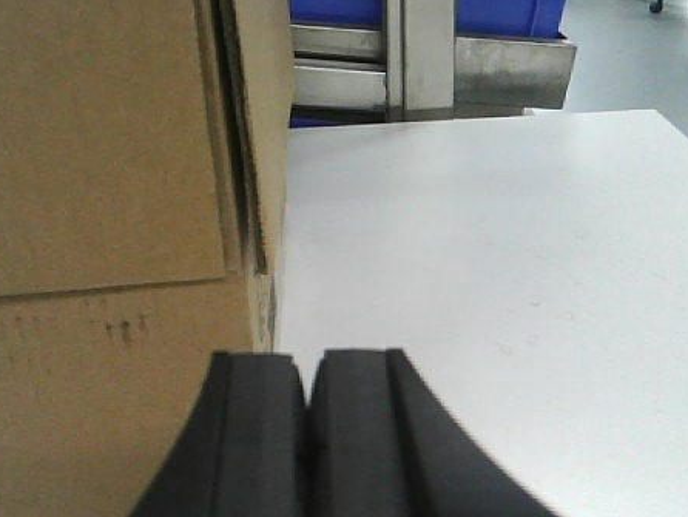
In this picture, how far from the camera is the surface at 392,437? (Unit: millimeters)
Answer:
Around 94 mm
Note to self: check how much farther the surface at 503,27 is from the camera than the surface at 222,47. (Unit: millimeters)
Answer:
Around 552 mm
Which has the lower depth value, the box @ 22,128 or the surface at 323,121?
Answer:
The box @ 22,128
